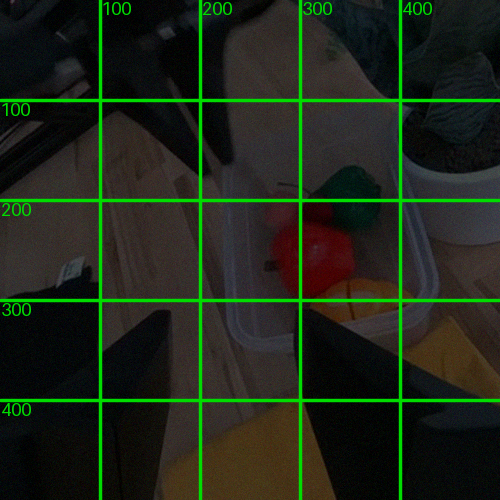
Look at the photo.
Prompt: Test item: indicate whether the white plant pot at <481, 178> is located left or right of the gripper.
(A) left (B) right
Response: (B) right

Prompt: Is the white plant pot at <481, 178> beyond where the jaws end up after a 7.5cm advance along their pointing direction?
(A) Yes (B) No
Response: (A) Yes

